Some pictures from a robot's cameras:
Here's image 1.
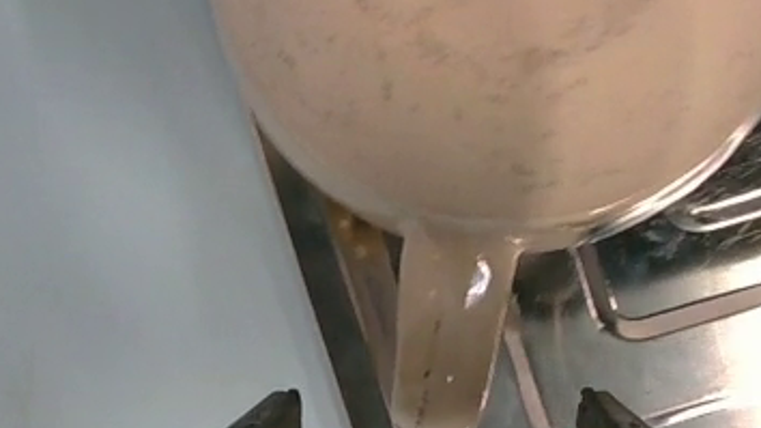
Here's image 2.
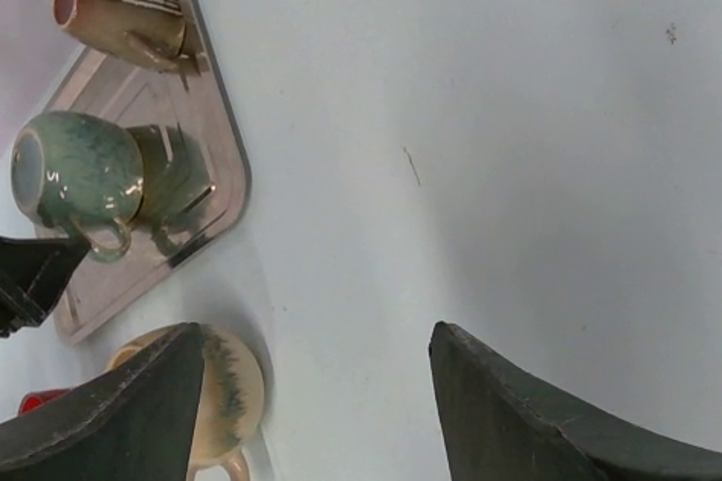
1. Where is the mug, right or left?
left
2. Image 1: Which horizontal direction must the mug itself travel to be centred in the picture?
left
